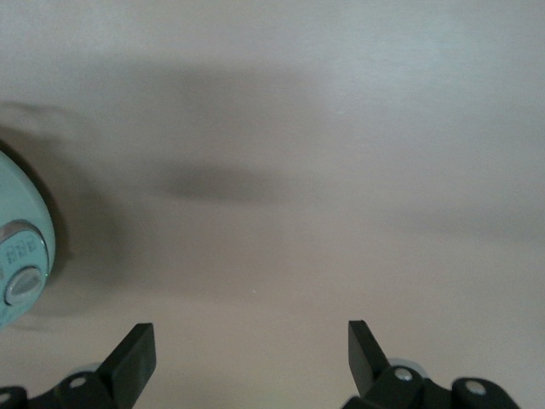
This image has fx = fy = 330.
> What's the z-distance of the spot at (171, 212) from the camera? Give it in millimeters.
387 mm
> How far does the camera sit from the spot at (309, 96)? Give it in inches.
12.9 in
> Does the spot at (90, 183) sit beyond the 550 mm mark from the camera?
no
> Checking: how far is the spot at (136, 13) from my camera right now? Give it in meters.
0.309 m
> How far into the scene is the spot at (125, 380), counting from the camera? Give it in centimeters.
11.9 cm
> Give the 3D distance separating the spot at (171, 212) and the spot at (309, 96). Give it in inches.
8.0 in
